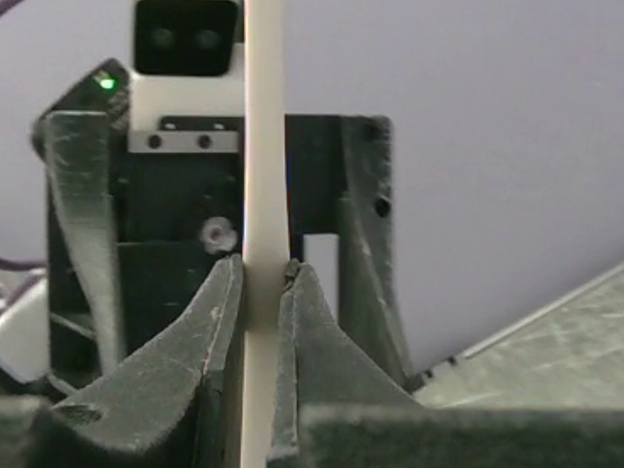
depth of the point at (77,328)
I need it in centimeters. Approx. 26.9 centimeters.
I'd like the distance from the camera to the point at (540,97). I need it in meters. Approx. 0.751 meters.
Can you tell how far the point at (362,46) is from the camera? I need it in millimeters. Approx. 715 millimeters.
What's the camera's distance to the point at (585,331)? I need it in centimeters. Approx. 73.4 centimeters.
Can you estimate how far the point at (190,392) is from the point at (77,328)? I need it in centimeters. Approx. 20.1 centimeters.
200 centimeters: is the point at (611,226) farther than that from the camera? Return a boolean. False
